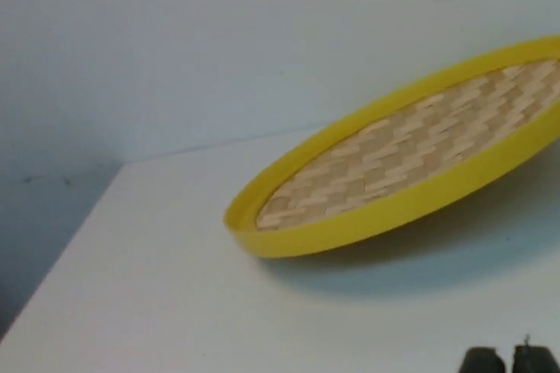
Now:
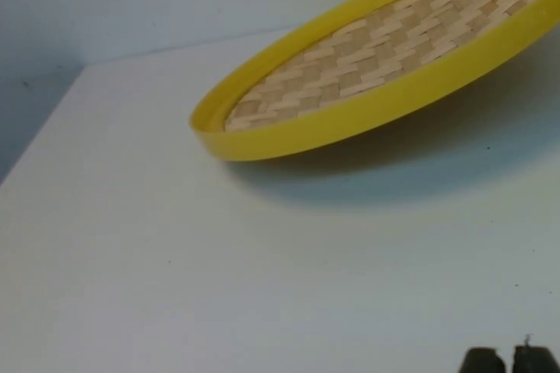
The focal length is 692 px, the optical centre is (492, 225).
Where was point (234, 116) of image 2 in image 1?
[265, 212]
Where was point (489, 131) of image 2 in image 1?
[509, 224]
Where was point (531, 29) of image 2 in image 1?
[547, 131]
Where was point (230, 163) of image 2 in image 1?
[262, 260]
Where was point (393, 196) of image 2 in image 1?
[417, 288]
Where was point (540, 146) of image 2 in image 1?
[558, 239]
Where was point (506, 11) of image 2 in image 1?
[523, 112]
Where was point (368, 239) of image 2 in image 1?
[393, 331]
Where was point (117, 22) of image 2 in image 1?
[156, 125]
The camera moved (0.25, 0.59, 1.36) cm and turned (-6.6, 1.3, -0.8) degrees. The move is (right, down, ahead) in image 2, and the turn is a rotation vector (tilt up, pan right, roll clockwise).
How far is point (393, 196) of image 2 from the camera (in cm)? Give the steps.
Same point in image 1: (417, 288)
Lens distortion: small
Corrected for the turn = (417, 288) rotated by (6.6, -1.3, 0.8) degrees = (401, 207)
Shift in y = 207 − 196 = 11 px
Pixels from centre = 207 − 225 = -18 px
Depth = (focal length × move down − pixels from centre × move ahead) / shift = (692 × 0.59 − (-18) × 1.36) / 11 = (408.28 − (-24.48)) / 11 = 432.76 / 11 = 39.3 cm
